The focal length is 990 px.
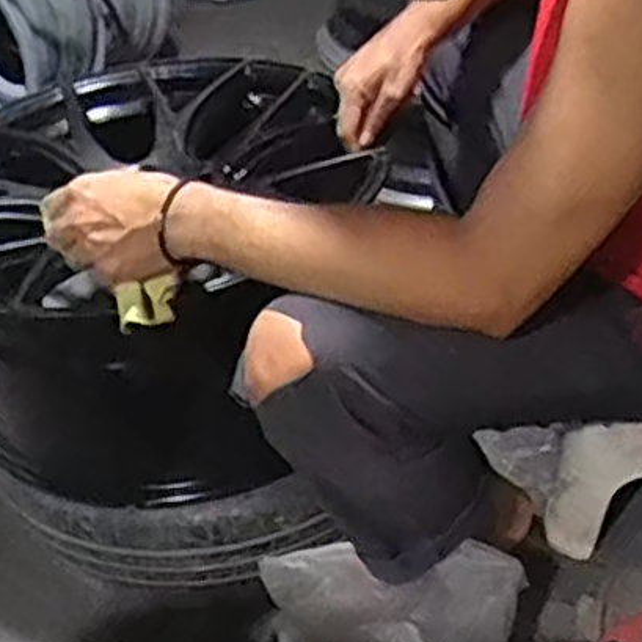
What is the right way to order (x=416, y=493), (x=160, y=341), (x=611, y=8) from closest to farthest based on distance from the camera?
(x=611, y=8) → (x=416, y=493) → (x=160, y=341)

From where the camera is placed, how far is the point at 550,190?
24.67 inches

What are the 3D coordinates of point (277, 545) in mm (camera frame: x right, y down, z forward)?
(-46, 233, 1013)

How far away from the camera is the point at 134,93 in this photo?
3.813 feet

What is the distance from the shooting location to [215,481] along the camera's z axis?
0.99 metres

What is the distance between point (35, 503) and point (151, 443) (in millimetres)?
158

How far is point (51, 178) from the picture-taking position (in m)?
1.15

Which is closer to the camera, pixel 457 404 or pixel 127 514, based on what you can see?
pixel 457 404

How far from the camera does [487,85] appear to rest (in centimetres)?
104.8

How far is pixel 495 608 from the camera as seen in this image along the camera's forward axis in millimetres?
868

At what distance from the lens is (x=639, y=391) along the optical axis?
78.8cm

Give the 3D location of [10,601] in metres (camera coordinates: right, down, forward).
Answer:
(-0.340, 0.308, 1.078)

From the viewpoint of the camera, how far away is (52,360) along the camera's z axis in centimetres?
94.3

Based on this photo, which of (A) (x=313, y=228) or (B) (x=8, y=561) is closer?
(A) (x=313, y=228)

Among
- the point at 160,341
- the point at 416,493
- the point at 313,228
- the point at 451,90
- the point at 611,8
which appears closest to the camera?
the point at 611,8

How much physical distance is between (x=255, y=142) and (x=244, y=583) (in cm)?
47.8

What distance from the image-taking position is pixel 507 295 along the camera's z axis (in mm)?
677

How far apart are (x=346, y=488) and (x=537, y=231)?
27.0 cm

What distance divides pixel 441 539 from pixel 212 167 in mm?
478

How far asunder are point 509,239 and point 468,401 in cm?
15.8

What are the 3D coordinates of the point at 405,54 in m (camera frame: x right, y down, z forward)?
(0.081, -0.247, 0.956)

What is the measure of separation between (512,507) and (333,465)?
0.34m

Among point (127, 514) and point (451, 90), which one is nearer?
point (127, 514)
